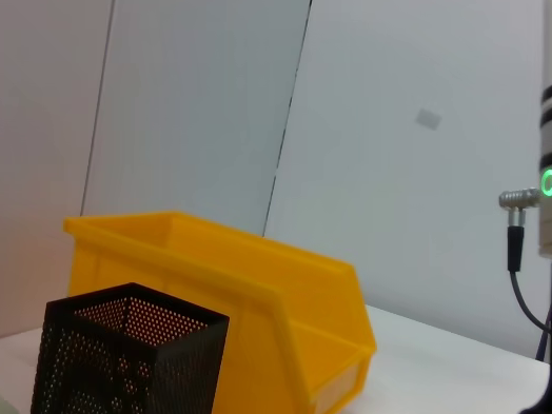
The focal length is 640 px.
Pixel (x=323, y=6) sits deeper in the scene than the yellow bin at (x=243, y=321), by 486 millimetres.
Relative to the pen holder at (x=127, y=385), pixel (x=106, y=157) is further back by 292 millimetres.
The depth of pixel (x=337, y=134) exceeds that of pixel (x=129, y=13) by 327 millimetres.
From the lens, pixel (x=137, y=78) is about 612 millimetres away.
